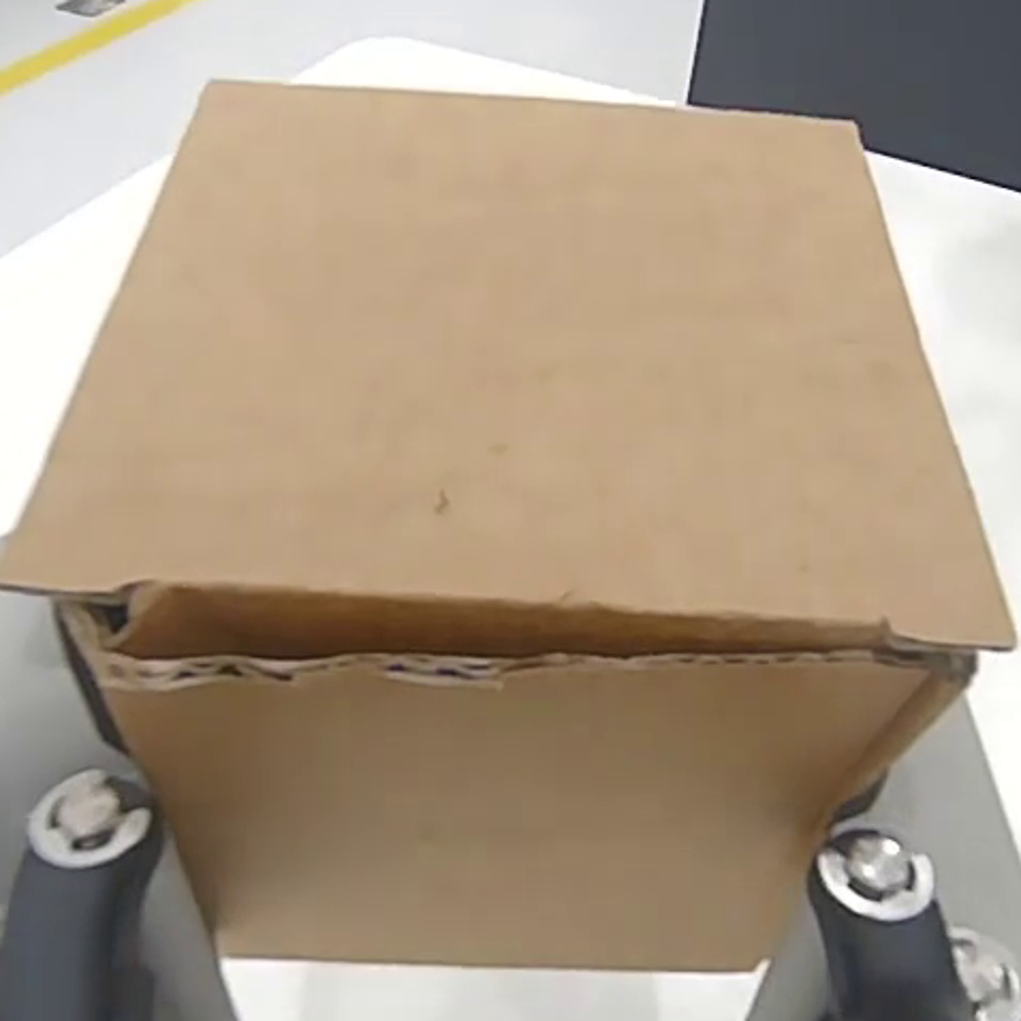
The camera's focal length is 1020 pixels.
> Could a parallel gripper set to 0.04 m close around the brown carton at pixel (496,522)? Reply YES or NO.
NO
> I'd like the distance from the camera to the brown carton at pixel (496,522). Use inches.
Its depth is about 3.4 in.
